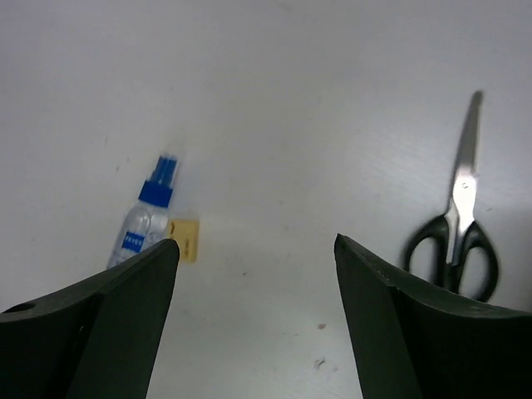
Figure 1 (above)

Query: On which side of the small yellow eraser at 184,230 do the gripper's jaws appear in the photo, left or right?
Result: right
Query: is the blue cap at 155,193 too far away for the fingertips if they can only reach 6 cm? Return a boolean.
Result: true
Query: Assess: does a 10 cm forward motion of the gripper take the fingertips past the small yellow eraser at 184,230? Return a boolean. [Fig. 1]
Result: true
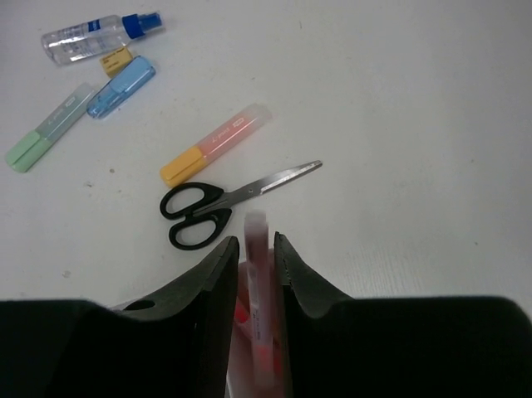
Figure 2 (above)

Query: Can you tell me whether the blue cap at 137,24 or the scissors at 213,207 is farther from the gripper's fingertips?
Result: the blue cap
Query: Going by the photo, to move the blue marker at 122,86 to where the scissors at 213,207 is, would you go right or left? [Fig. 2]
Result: right
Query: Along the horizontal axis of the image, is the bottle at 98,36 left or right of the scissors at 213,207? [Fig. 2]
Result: left
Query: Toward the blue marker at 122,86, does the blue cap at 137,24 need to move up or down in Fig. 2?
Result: down
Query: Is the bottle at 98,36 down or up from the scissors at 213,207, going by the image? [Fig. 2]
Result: up
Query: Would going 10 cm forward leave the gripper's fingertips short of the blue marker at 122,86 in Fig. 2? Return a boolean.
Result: true
